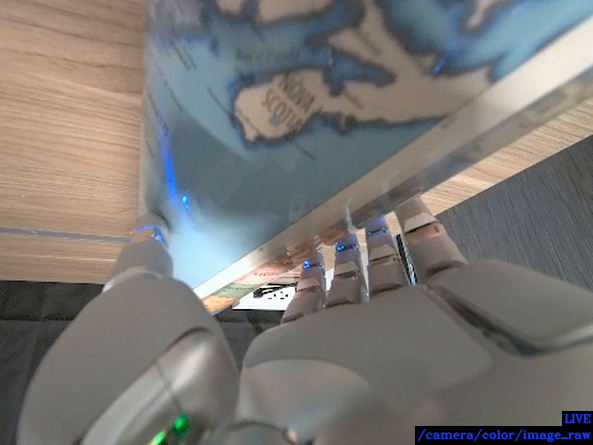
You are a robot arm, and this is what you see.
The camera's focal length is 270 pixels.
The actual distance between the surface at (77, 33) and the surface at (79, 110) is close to 5.4 centimeters.
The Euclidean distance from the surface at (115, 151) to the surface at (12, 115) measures 6.2 centimeters.
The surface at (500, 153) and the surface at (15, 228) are 51.8 centimeters apart.
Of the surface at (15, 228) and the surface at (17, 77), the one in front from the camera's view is the surface at (17, 77).
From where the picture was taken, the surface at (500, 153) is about 26.3 centimeters away.
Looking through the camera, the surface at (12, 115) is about 16.2 centimeters away.
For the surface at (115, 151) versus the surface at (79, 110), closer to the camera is the surface at (79, 110).
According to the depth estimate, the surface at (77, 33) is 13.0 centimeters from the camera.
